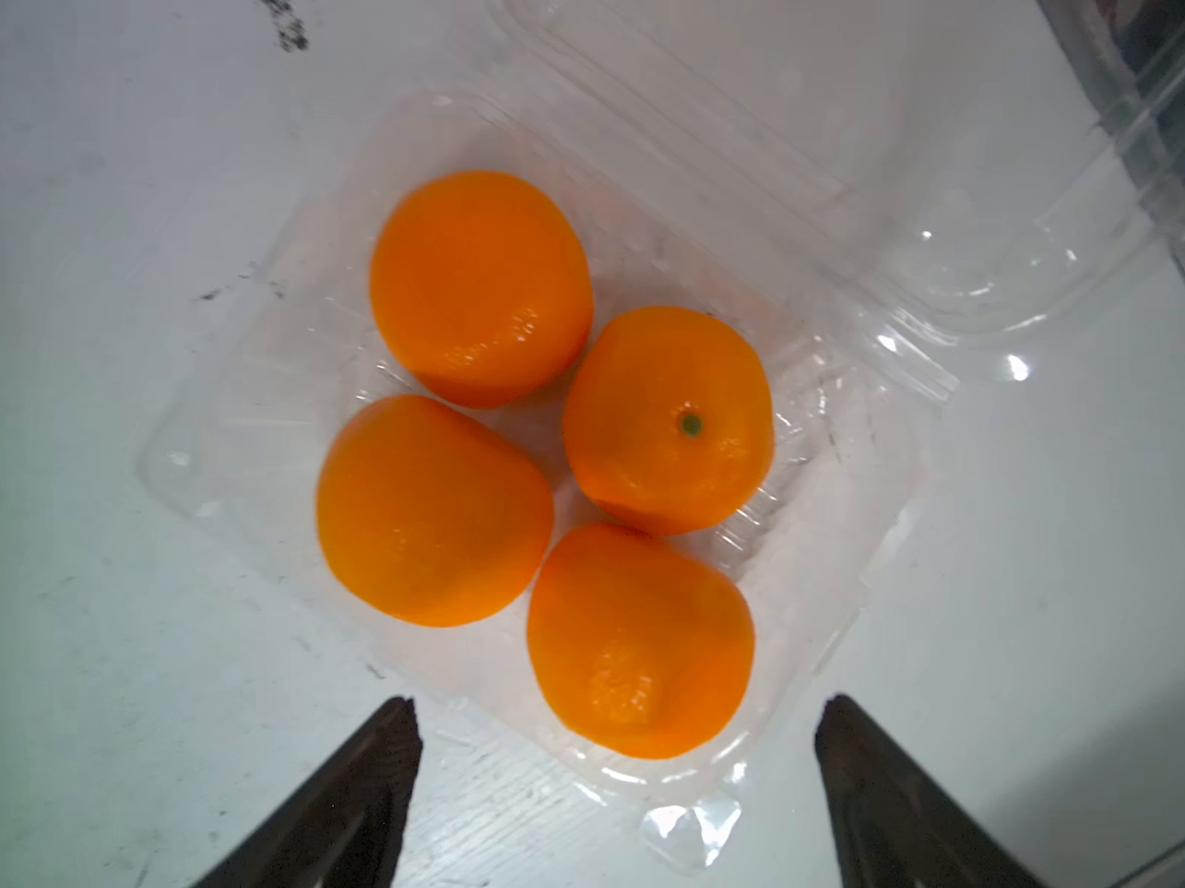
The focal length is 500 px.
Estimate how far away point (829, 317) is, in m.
0.212
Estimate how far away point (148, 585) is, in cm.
20.7
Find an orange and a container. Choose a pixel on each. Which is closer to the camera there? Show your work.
Orange: pixel (481, 285), depth ~ 15.4 cm
Container: pixel (758, 109), depth ~ 21.3 cm
Depths: 15.4 < 21.3
Closer to the camera: orange
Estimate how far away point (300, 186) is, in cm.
21.0
